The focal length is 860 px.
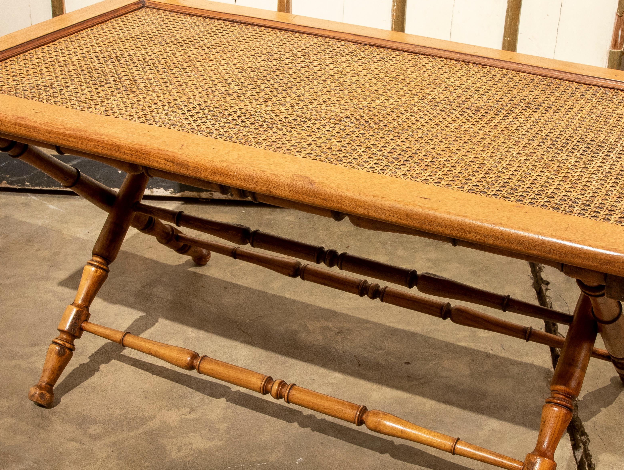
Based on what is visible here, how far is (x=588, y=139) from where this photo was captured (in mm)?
1552

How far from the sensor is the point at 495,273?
8.89ft

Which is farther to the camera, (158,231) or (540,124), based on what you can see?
(158,231)

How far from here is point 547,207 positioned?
51.3 inches

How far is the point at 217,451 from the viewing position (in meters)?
1.93

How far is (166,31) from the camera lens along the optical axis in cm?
206

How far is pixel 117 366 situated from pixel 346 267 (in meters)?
0.68

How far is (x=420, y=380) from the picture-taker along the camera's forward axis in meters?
2.19

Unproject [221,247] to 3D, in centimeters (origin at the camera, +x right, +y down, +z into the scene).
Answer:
(-24, 3, 233)

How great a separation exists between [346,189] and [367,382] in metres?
0.96

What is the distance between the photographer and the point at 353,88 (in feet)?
5.78

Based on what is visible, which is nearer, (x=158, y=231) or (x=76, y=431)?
(x=76, y=431)

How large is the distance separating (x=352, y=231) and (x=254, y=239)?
92cm

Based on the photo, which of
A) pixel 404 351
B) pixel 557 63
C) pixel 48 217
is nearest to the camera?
pixel 557 63

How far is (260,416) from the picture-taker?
6.72ft

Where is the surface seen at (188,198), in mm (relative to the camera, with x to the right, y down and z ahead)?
(-447, -131, 3132)

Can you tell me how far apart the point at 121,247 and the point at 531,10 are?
4.90ft

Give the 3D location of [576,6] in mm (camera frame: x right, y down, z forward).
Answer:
(825, -712, 2704)

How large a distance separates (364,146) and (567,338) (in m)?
0.59

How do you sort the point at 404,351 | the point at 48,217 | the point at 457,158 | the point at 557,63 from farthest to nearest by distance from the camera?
1. the point at 48,217
2. the point at 404,351
3. the point at 557,63
4. the point at 457,158

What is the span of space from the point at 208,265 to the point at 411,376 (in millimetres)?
806

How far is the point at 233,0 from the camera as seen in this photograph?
2.90 m

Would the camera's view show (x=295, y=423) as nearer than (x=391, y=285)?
Yes
